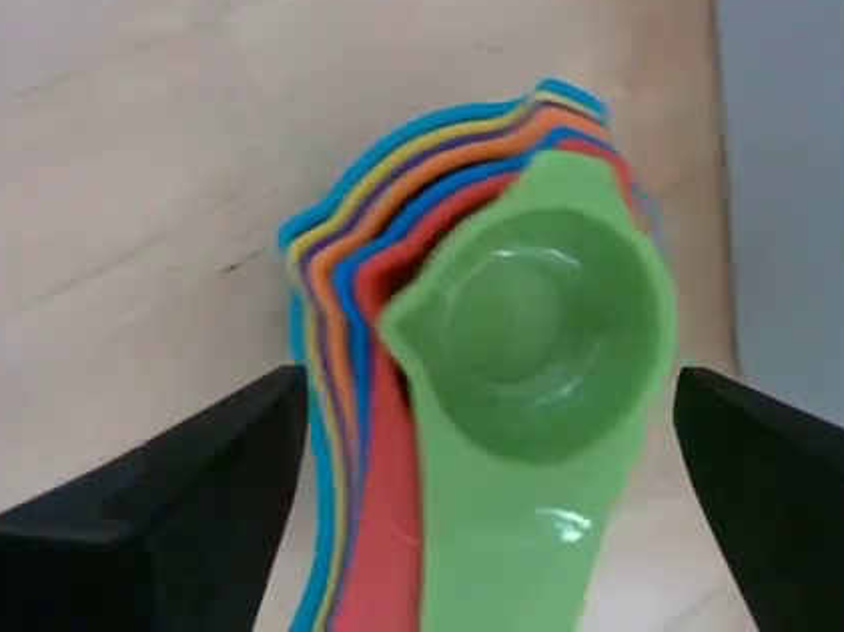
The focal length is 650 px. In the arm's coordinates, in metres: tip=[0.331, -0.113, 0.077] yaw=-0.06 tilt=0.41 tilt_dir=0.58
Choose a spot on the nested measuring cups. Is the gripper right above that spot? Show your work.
Nested measuring cups: at (482, 344)
Where the gripper would land: (461, 373)
Error right in the picture ~ 0.006 m
Error up in the picture ~ 0.004 m
Picture right, in the arm's axes = (cos(yaw), sin(yaw)) = (cos(-0.06), sin(-0.06)) = (0.998, -0.060)
Picture up, in the arm's axes = (-sin(yaw), cos(yaw)) = (0.060, 0.998)
Move = error right * picture right + error up * picture up = 0.006 * (0.998, -0.060) + 0.004 * (0.060, 0.998) = (0.006, 0.004) m
Target = tip + move = (0.331, -0.113) + (0.006, 0.004) = (0.337, -0.109) m
Length of the move = sqrt(0.006**2 + 0.004**2) = 0.007 m
Lined up (within 0.02 m)? 0.007 < 0.02, so yes
